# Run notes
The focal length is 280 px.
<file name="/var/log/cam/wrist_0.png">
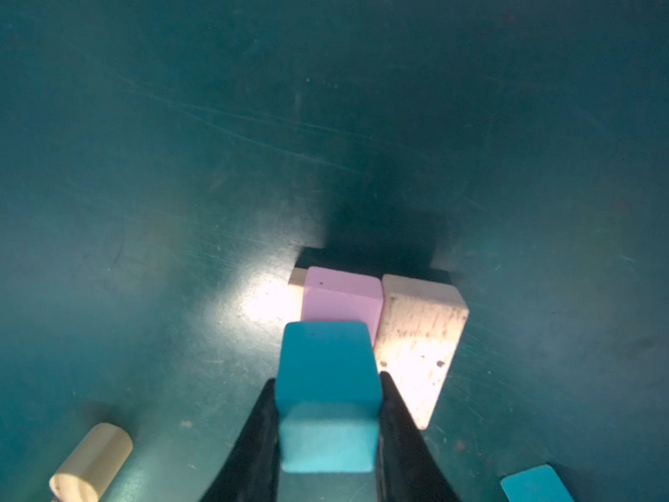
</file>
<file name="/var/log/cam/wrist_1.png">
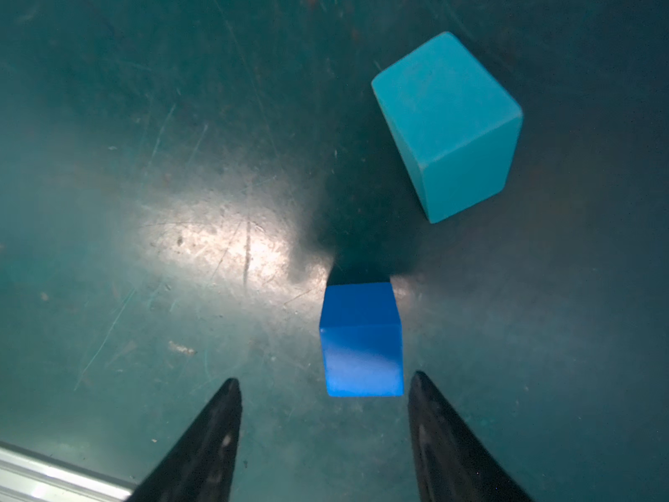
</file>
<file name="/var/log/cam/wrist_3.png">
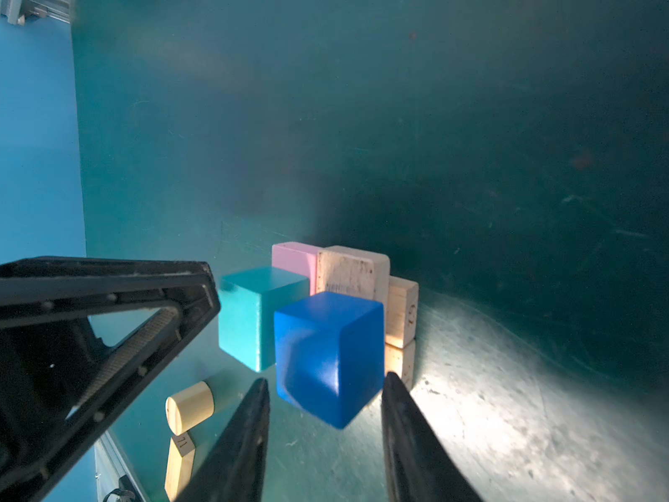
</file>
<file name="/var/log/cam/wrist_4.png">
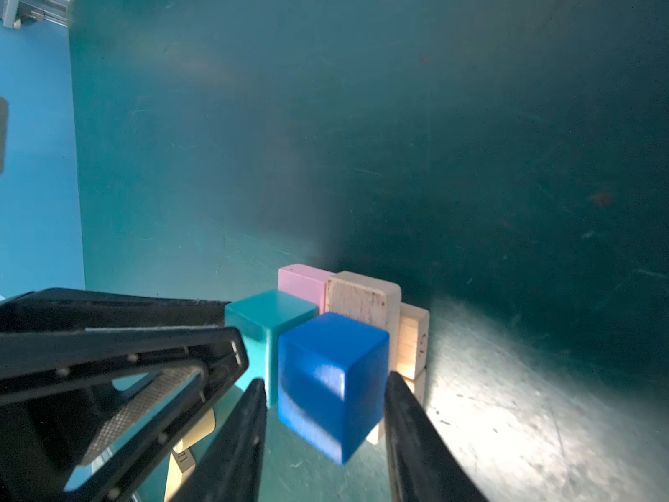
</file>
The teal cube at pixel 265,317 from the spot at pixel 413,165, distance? Approx. 8.6 centimetres
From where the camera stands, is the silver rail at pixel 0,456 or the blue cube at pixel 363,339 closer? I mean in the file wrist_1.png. The blue cube
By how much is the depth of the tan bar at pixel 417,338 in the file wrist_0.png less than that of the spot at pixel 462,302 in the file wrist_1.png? 2.3 centimetres
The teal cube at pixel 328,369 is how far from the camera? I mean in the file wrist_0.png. Approx. 8.4 centimetres
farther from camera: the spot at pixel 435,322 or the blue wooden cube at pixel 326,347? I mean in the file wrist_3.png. The spot at pixel 435,322
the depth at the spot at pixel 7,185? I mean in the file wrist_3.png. Approx. 42.9 centimetres
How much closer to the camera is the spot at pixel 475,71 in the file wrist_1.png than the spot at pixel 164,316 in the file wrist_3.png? 2.2 centimetres
